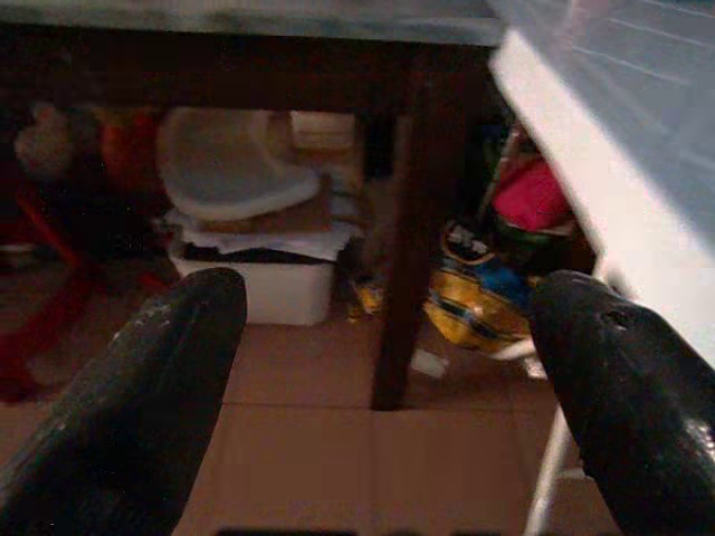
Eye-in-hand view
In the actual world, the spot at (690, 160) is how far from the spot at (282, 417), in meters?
0.794 m
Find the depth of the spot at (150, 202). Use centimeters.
92.9 cm
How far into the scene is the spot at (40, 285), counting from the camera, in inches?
40.0 in
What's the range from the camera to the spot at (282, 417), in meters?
0.852 m
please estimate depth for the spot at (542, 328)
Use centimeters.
9.4 cm
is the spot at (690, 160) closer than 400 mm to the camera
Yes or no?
yes
